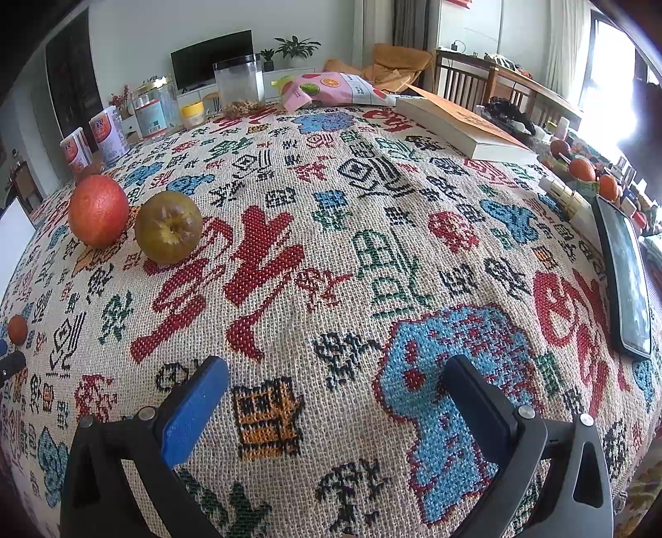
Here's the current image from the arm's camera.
1. 12 cm: is the book located at (464, 124) farther than that from the camera? (Y/N)
Y.
2. I need to know: is the spot at pixel (324, 222) nearer the camera than the spot at pixel (298, 431) is? (Y/N)
N.
3. Depth reading at the spot at pixel (446, 192) (centimeters)? Roughly is fine. Reply in plain English.
19 cm.
4. How far away from the viewer does the spot at pixel (496, 211) sit (centimeters)? Roughly is fine. Reply in plain English.
The camera is 18 cm from the spot at pixel (496, 211).
5. how much deeper in the frame is the spot at pixel (536, 236) than the spot at pixel (397, 459)
Measure in centimeters. Roughly is fine. Reply in plain English.
Close to 8 cm.
6. Can you tell how far the spot at pixel (461, 337) is from the camera (centimeters)? Roughly is fine. Reply in plain English.
Close to 11 cm.
7. The spot at pixel (324, 222) is how far from the book located at (464, 124) (centimeters)? Roughly is fine. Reply in plain English.
approx 25 cm
